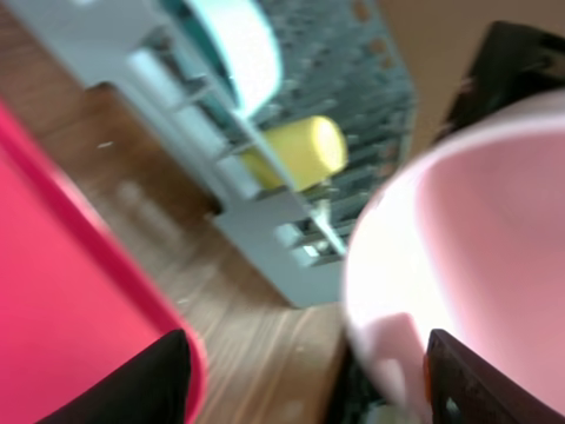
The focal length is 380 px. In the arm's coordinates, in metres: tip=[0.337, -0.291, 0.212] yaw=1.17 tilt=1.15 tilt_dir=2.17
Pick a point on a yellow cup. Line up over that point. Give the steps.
Yellow cup: at (306, 141)
Spot straight below the gripper: (18, 362)
Error right in the image ≈ 0.141 m
Error up in the image ≈ 0.188 m
Image right, in the arm's axes = (cos(yaw), sin(yaw)) = (cos(1.17), sin(1.17)) = (0.390, 0.921)
Image up, in the arm's axes = (-sin(yaw), cos(yaw)) = (-0.921, 0.390)
Move = error right × image right + error up × image up = 0.141 × (0.390, 0.921) + 0.188 × (-0.921, 0.390) = (-0.118, 0.203) m
New position = tip + move = (0.337, -0.291) + (-0.118, 0.203) = (0.219, -0.088) m
Distance to move = √((-0.118)² + 0.203²) = 0.235 m
Lined up to begin with (within 0.02 m)? 0.235 ≥ 0.02, so no
